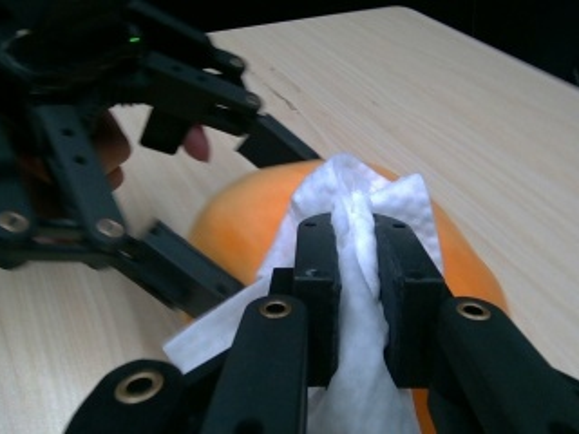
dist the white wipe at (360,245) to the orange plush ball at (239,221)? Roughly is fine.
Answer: 52 mm
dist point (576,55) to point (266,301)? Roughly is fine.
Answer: 1825 mm
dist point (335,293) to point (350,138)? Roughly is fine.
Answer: 291 mm
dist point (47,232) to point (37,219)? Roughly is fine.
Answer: 5 mm
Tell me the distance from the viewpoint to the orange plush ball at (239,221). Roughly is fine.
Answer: 132 mm
